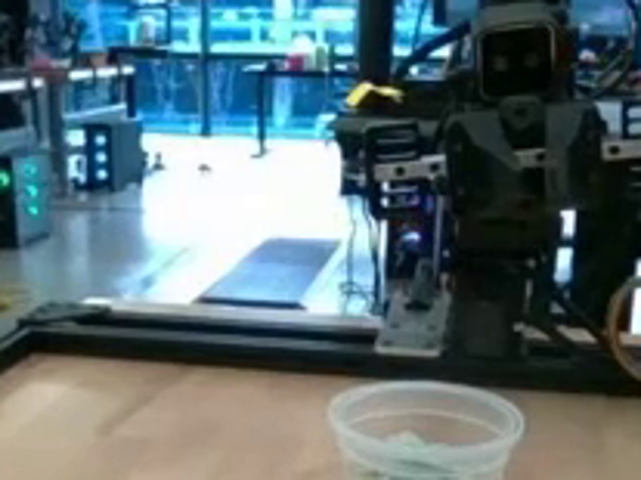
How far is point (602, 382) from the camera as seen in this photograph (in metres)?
0.752

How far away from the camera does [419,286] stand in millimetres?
855

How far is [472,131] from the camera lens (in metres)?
0.605

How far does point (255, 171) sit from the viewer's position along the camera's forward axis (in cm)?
579.2

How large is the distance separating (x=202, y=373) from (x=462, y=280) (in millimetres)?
215

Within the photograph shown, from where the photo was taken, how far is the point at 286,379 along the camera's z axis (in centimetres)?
77.5

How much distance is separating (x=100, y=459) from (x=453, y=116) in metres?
0.301

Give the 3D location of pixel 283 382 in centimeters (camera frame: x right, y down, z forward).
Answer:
(-2.9, 11.0, 76.6)

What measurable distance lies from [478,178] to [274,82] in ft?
16.693

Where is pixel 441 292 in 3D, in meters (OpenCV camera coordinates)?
(0.103, 0.047, 0.865)

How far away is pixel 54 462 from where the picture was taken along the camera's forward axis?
603 millimetres

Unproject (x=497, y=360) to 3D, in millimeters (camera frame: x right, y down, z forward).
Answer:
(135, 94, 772)

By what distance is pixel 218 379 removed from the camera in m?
0.772

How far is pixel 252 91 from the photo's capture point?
568.3 cm

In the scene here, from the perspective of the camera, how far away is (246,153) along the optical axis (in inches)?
228.11

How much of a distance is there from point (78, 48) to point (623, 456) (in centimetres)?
553.7

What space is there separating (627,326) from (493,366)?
117 millimetres
